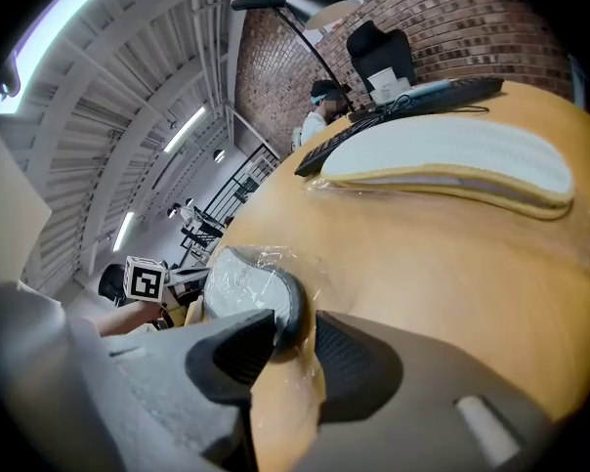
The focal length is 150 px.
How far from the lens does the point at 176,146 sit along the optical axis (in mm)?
3028

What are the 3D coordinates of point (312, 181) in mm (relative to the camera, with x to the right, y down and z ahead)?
(34, -108, 279)

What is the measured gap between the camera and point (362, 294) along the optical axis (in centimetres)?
9.7

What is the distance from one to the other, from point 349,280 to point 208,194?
17.569ft

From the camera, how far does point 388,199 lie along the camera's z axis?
13.0cm

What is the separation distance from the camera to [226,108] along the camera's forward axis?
333.1 centimetres

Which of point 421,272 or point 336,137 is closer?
point 421,272

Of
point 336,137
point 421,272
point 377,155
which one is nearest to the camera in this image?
point 421,272

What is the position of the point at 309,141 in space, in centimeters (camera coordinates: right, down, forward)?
(6.4, -42.2, 59.0)

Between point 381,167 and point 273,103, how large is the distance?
328.4 cm

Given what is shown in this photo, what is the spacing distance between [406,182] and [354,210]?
6.1 centimetres

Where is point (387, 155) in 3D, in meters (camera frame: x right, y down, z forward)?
(0.092, -0.080, 0.123)

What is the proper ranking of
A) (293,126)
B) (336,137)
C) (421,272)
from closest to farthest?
(421,272)
(336,137)
(293,126)

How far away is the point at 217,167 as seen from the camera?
4394 millimetres

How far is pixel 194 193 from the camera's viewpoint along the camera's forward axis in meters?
4.219

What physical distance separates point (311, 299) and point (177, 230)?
5692 millimetres

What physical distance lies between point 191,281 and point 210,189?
16.891 ft

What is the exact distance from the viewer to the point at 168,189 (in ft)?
12.894

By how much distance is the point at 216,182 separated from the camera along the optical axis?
4439 mm

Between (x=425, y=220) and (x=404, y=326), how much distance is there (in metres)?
0.080

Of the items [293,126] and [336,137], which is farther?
[293,126]

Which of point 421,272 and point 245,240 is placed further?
point 245,240

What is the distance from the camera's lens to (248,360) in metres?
0.070
